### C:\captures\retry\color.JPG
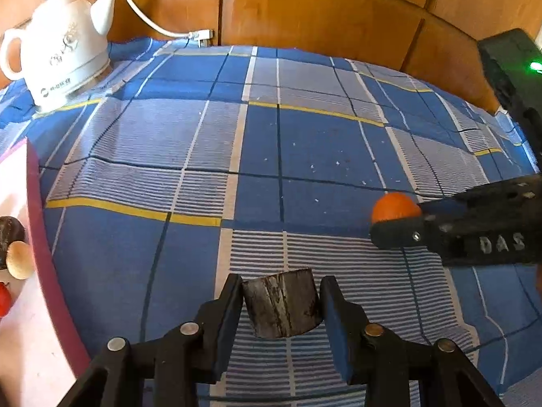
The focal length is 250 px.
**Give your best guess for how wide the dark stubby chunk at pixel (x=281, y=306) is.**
3.2 cm

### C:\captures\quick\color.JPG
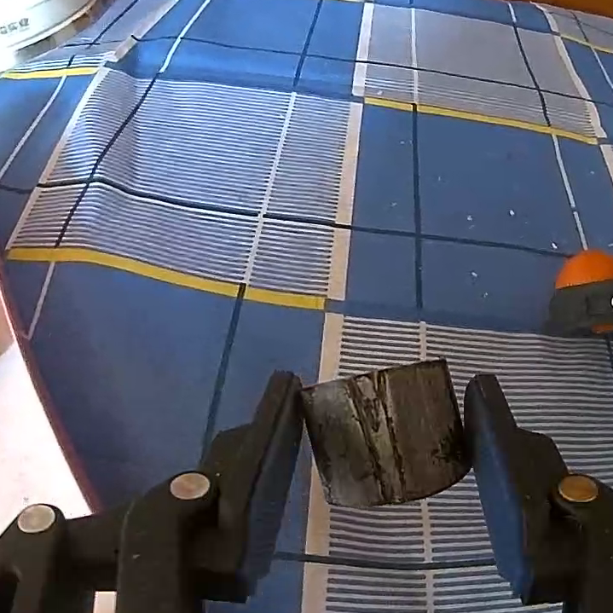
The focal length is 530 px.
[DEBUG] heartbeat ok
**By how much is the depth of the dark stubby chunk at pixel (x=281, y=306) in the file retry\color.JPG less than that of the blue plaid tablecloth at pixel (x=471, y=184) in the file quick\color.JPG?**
19.1 cm

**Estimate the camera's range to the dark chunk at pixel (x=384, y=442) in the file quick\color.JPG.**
10.1 cm

